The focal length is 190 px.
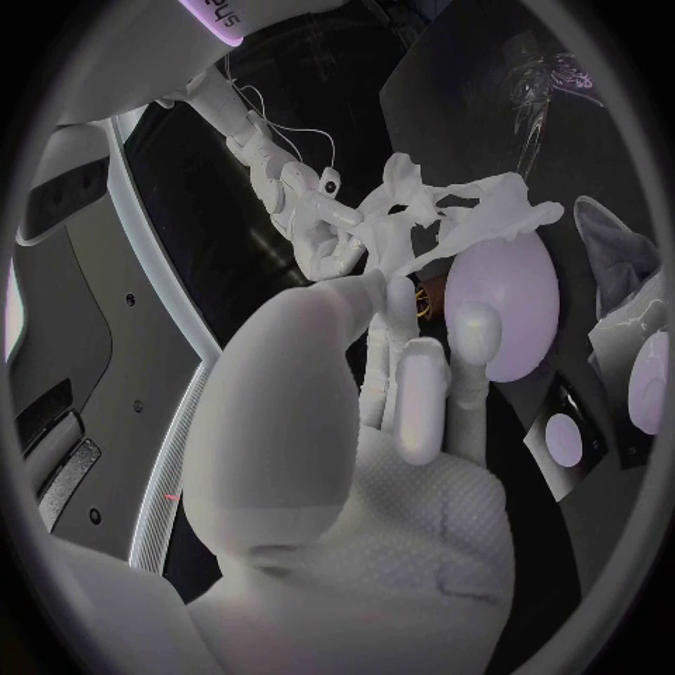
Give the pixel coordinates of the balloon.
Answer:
(504, 303)

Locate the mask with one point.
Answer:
(454, 218)

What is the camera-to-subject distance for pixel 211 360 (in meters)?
1.48
